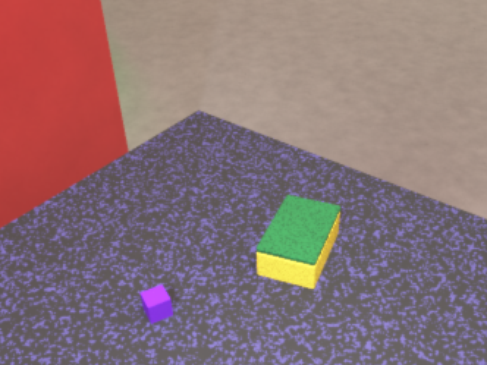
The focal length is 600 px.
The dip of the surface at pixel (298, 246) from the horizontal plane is 0 degrees.
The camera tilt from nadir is 54 degrees.
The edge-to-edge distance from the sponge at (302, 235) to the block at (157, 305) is 9.8cm.
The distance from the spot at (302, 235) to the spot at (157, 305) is 16.4cm.
